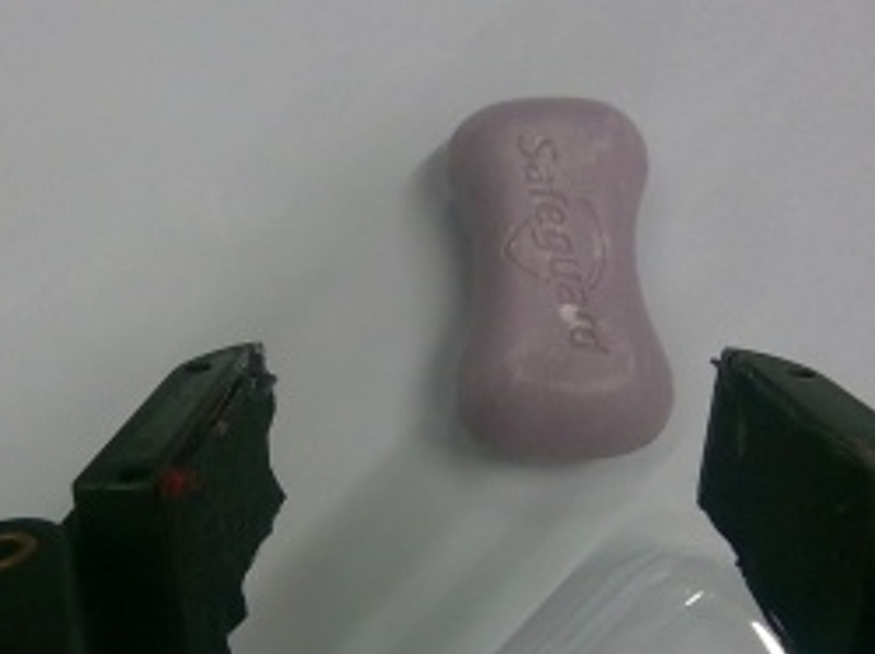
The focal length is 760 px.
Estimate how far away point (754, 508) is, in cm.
9.1
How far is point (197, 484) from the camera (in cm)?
7.7
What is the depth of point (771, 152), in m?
0.215
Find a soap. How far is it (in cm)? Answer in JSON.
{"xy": [561, 379], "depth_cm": 16.9}
